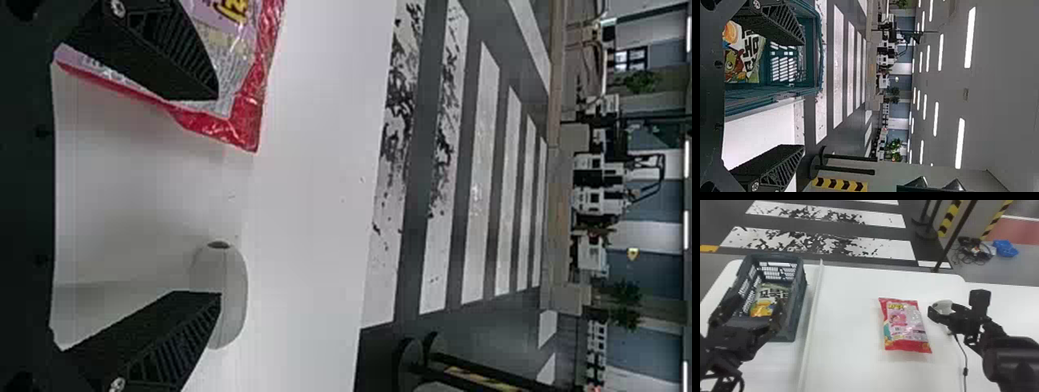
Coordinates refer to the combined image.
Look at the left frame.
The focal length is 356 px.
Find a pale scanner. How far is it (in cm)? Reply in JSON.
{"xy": [221, 278], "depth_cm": 24.3}
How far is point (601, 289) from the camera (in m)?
11.155
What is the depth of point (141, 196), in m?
0.248
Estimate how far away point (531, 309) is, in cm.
502.6
